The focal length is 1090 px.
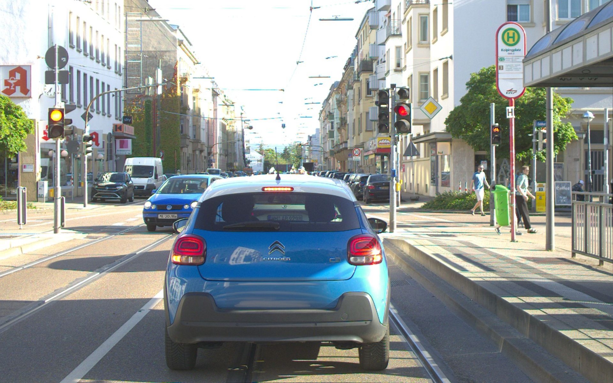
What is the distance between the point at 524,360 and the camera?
8395 mm

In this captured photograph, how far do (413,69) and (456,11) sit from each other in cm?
1886

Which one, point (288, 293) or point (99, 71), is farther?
point (99, 71)

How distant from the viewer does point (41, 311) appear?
40.3ft

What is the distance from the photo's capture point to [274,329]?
25.2ft

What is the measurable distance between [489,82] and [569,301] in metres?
35.5

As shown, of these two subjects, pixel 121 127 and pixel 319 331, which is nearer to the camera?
pixel 319 331

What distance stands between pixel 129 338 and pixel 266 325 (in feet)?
8.60

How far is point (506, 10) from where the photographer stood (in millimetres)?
52373

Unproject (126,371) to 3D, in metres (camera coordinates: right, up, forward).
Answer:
(-1.36, -1.39, 8.34)

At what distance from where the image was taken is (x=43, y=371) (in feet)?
27.2

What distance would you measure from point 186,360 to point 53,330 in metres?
2.94

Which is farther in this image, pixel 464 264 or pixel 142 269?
pixel 142 269

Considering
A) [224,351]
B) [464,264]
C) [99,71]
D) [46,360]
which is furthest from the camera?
[99,71]

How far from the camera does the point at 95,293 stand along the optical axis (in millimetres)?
13804

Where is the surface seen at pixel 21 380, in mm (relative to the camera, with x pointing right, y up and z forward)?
(-2064, -1399, 7982)

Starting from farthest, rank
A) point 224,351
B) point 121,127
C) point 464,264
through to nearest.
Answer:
point 121,127, point 464,264, point 224,351

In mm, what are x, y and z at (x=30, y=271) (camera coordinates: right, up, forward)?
(-4235, -1287, 16911)

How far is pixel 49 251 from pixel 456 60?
3677cm

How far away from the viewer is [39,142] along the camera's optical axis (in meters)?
52.4

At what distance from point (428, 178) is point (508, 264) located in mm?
52327

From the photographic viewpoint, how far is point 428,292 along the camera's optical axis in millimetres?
13731

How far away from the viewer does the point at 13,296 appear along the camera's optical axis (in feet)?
44.0
